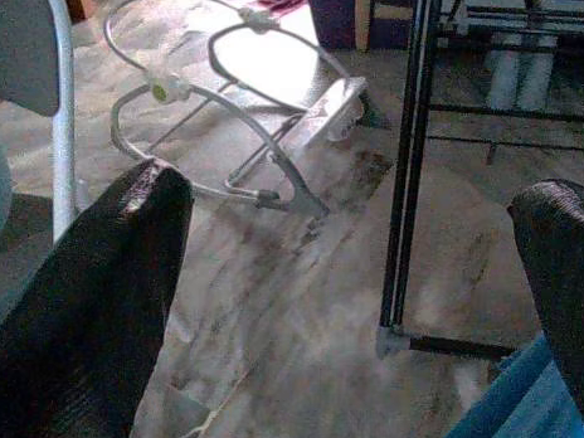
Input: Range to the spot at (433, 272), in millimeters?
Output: Its depth is about 1034 mm.
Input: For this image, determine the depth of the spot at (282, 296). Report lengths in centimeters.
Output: Somewhere near 102.2 cm.
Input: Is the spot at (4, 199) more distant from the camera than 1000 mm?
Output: No
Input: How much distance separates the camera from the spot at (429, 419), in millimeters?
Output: It's 842 mm away.
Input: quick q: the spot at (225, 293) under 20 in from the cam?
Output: No
